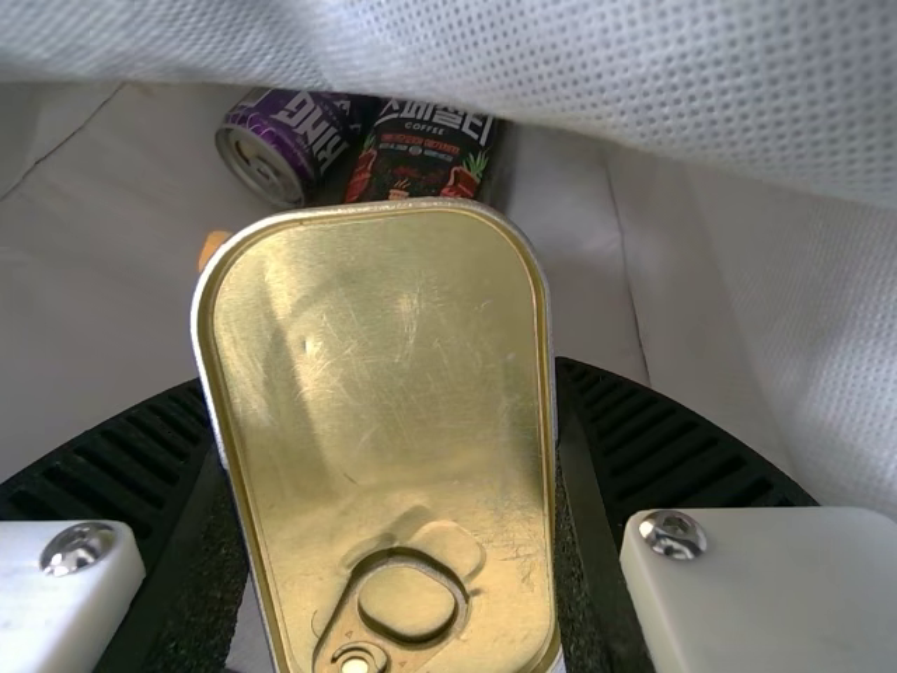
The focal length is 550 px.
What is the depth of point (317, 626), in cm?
9.5
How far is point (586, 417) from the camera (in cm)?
9.5
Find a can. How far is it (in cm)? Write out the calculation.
Location: (372, 347)
Endpoints: (220, 450), (552, 431)
Apparent span = √((552 - 220)² + (450 - 431)²) = 333 px
Actual span ≈ 5.4 cm
Distance from the camera = focal length · actual span / apparent span = 550 · 5.4 / 333 = 8.9 cm
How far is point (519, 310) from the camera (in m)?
0.09
